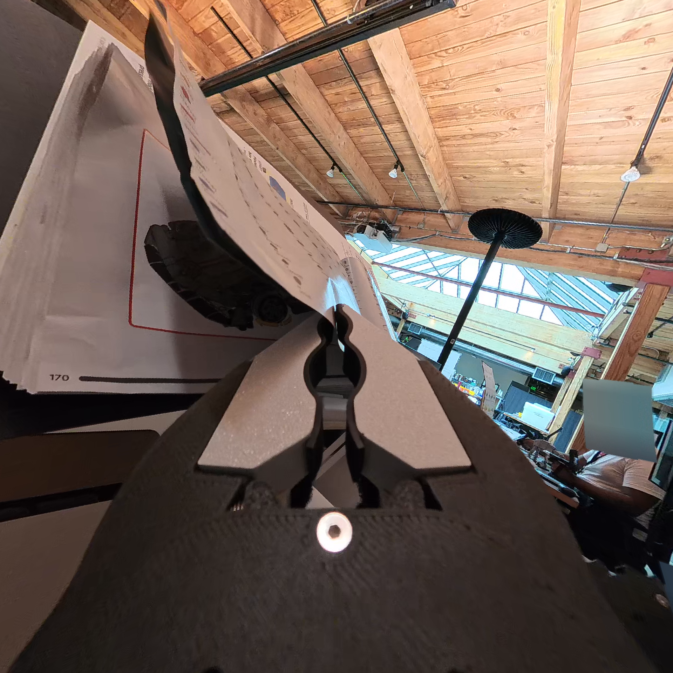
* **the spot at 605,540 observed depth (feet):** 5
* **the spot at 577,242 distance from viewpoint (feet):** 12
* **the spot at 557,497 depth value (feet):** 5
